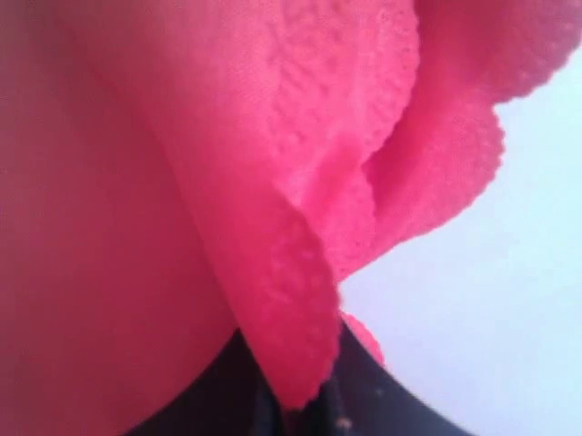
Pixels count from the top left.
Tell me the distance from the viewpoint to the spot at (472,319). I need it in metres. Return JSON.
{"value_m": 0.159}

Looking at this photo, what's the depth of the spot at (498,189) in metres? Return JSON.
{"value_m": 0.146}

how far away is the spot at (512,118) from the camera in this shot
I need it in metres. Return JSON.
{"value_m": 0.139}

quick check: the spot at (432,417) or the spot at (350,297) closer to cam? Return JSON.
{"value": "spot at (432,417)"}

